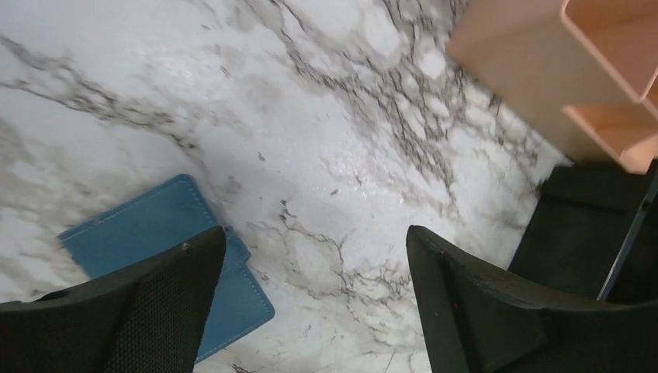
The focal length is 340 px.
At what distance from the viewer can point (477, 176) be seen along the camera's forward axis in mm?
272

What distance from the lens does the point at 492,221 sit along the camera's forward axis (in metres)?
0.286

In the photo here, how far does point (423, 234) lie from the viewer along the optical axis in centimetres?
13.0

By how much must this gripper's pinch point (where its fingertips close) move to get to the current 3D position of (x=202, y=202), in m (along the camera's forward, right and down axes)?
(0.052, -0.070, -0.012)

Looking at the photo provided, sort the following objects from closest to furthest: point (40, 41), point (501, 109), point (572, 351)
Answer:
point (572, 351) < point (40, 41) < point (501, 109)

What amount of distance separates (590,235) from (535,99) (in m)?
0.109

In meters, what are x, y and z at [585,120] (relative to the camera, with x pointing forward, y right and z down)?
(0.285, 0.217, -0.061)

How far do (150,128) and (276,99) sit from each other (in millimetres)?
75

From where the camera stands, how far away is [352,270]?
24.9cm

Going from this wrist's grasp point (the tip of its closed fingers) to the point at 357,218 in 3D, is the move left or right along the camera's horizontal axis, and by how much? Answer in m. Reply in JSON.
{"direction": "right", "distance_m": 0.025}

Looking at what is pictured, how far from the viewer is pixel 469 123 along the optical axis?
0.261m

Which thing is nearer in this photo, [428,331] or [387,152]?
[428,331]

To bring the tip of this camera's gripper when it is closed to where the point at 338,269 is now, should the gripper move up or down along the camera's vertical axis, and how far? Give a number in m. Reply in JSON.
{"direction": "down", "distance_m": 0.039}

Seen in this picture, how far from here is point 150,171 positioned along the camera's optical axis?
193mm

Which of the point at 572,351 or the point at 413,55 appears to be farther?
the point at 413,55

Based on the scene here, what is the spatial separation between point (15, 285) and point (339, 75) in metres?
0.221

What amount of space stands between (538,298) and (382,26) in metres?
0.204

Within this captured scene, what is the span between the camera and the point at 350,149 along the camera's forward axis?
0.761 ft

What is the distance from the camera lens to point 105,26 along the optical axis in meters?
0.175

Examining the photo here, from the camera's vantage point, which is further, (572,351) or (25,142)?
(25,142)

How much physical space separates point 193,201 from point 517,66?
0.727 feet

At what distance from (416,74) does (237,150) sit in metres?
0.135

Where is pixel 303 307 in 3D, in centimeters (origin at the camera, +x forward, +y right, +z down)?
(24.1, -2.0, 8.4)

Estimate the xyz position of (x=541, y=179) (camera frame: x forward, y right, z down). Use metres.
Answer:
(0.297, 0.187, -0.010)

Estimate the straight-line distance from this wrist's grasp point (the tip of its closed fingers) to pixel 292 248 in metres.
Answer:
0.086

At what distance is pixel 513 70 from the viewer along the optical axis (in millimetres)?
222

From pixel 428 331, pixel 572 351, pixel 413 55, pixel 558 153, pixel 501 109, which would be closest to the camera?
pixel 572 351
